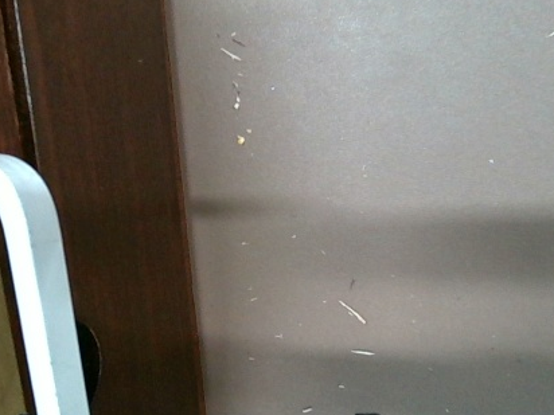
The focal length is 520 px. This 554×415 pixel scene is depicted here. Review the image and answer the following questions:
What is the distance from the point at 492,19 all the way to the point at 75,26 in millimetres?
169

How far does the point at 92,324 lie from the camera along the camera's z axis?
19.3 centimetres

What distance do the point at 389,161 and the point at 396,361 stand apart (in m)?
0.100

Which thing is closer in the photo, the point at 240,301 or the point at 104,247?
the point at 104,247

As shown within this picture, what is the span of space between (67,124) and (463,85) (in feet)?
0.543

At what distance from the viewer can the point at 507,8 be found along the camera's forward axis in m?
0.227

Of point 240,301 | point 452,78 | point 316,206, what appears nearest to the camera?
point 452,78

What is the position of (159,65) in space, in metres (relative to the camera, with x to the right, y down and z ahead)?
(-0.058, -0.070, 0.257)

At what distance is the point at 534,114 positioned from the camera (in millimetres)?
230

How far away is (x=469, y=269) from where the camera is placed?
0.809 feet

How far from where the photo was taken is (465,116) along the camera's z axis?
0.778 feet

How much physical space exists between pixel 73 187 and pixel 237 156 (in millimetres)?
102

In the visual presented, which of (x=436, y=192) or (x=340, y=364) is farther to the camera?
(x=340, y=364)

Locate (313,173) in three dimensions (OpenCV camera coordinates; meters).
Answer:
(0.018, -0.016, 0.260)

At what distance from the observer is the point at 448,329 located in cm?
25.4

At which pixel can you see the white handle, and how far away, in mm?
(42,349), 126 mm

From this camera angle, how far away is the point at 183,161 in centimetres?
27.8

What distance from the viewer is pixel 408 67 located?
0.241m
